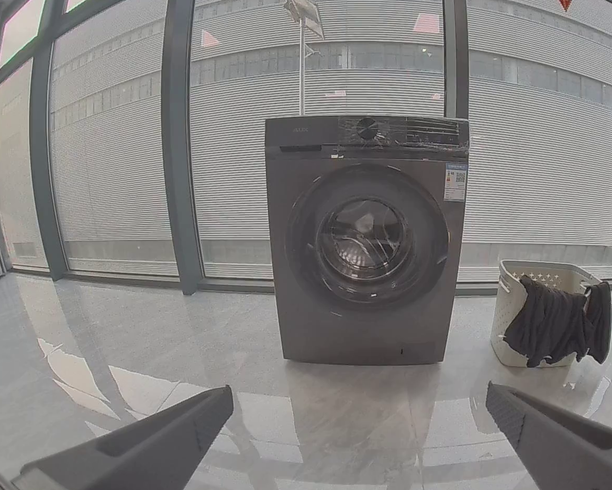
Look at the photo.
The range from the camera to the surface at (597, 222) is 111 centimeters.
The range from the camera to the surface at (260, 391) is 83 centimeters.
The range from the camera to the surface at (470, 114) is 115 centimeters.
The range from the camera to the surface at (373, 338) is 86 centimeters.
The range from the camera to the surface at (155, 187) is 160 centimeters.
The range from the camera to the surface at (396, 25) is 110 centimeters.
